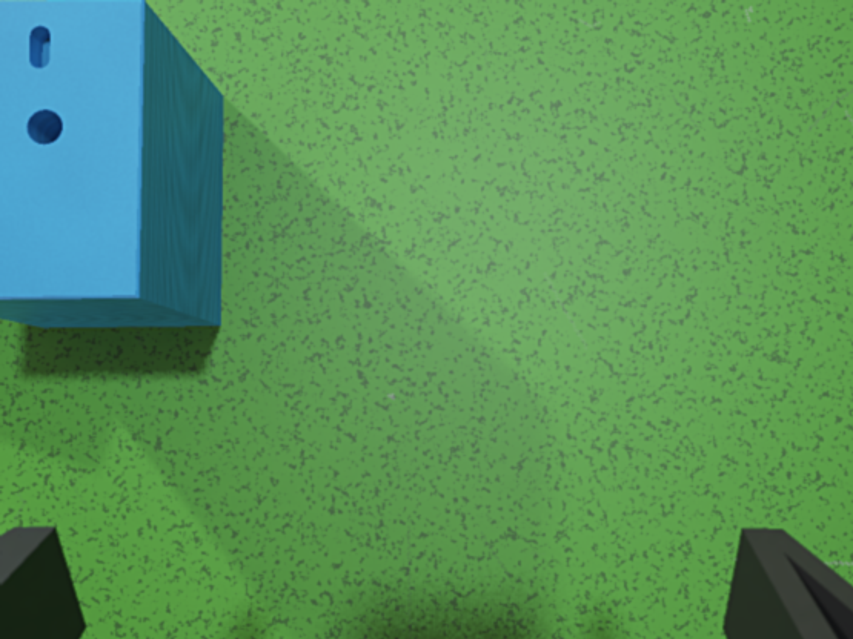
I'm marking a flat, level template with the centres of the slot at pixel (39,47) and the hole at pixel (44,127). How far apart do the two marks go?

18 mm

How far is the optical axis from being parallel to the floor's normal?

9°

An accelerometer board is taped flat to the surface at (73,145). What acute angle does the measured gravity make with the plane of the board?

90°

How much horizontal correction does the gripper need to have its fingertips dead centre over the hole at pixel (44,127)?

118 mm

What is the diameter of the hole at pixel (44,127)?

8 mm

